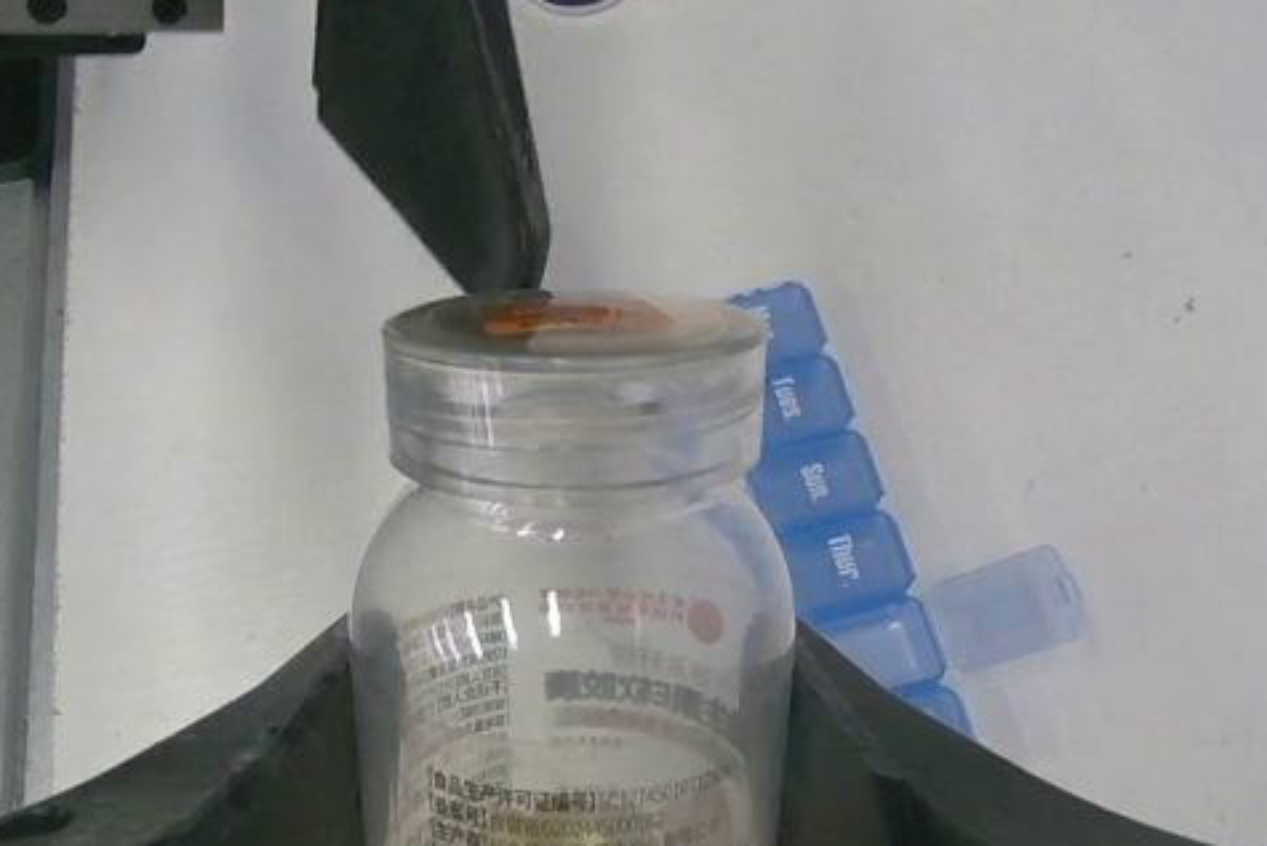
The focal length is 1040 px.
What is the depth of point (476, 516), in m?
0.100
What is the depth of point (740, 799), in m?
0.109
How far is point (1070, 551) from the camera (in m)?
0.336
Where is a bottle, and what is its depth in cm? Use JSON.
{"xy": [572, 620], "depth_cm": 9.9}
